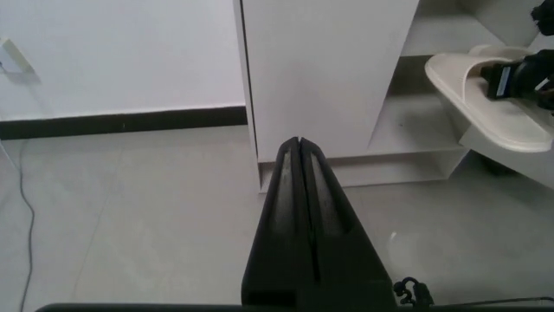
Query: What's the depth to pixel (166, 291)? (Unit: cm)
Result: Somewhere near 63.5cm.
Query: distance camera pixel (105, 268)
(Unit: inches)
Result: Looks like 26.3in.
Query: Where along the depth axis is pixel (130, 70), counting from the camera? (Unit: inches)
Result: Close to 29.7in.
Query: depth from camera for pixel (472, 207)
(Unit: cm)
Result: Roughly 76.3cm from the viewpoint.
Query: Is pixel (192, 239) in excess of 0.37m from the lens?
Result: Yes
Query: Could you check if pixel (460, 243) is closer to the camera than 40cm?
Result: No
